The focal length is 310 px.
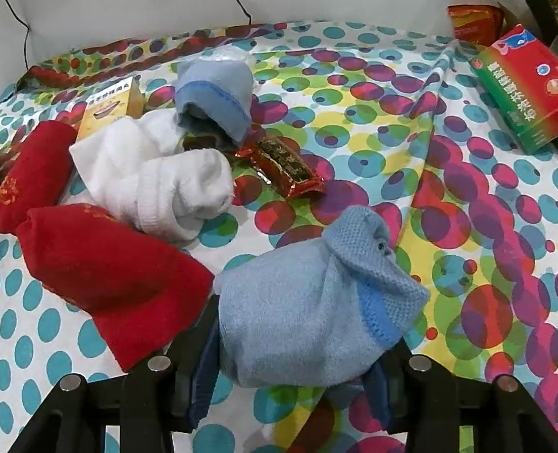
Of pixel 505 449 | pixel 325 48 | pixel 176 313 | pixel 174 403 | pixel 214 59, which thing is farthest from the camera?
pixel 325 48

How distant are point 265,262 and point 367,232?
3.4cm

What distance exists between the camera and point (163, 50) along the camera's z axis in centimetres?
32.7

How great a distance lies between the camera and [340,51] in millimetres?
271

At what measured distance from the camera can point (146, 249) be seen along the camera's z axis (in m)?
0.133

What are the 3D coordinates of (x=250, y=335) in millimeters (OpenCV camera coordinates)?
(-8, 31, 86)

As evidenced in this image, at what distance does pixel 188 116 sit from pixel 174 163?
0.046 metres

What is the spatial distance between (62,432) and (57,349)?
141mm

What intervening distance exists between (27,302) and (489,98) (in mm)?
414

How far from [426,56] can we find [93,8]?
1.405 feet

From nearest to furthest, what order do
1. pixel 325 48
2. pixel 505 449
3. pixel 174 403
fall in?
pixel 505 449, pixel 174 403, pixel 325 48

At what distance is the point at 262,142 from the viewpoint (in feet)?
0.605

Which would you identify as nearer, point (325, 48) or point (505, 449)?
point (505, 449)

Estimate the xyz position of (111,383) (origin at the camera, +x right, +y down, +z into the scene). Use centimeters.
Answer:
(-4.7, 4.4, 7.0)

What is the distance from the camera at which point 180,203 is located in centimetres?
15.3

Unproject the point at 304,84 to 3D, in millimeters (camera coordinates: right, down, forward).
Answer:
(21, -121, 245)

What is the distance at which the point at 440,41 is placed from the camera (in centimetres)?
27.4

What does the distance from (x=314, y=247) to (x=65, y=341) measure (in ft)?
0.547

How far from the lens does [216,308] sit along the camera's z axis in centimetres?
10.0

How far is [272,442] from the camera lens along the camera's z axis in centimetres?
10.2

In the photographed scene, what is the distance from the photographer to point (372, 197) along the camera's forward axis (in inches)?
6.81

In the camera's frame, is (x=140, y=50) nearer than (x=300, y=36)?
No

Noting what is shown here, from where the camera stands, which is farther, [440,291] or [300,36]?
[300,36]
